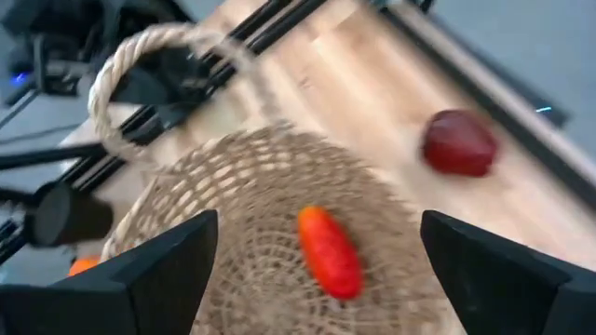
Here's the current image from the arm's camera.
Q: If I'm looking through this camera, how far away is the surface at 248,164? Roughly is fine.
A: 38 centimetres.
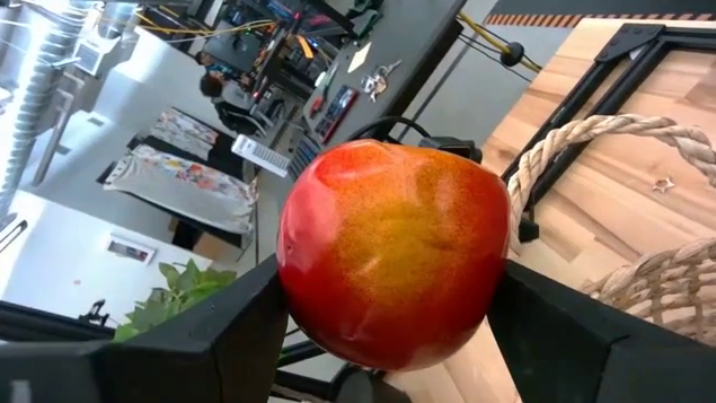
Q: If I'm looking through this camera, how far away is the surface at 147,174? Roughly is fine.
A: 371 centimetres.
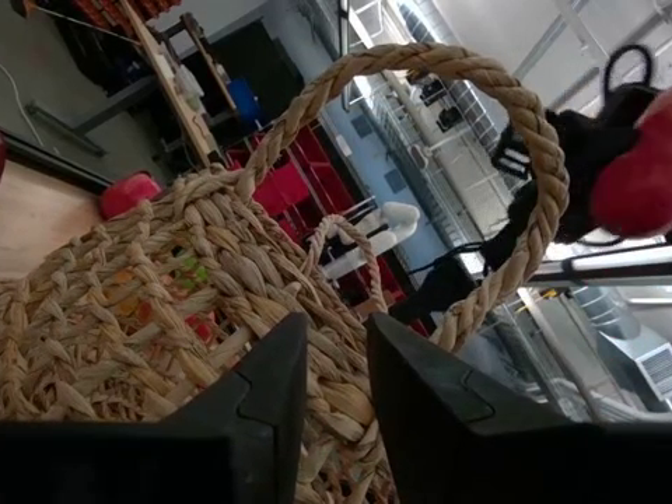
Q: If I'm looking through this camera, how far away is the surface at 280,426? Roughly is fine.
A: 6 centimetres.
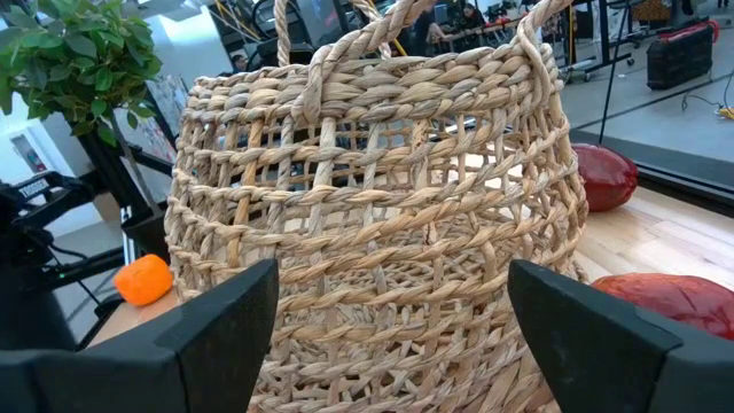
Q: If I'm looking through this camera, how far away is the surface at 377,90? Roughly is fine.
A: 15 centimetres.
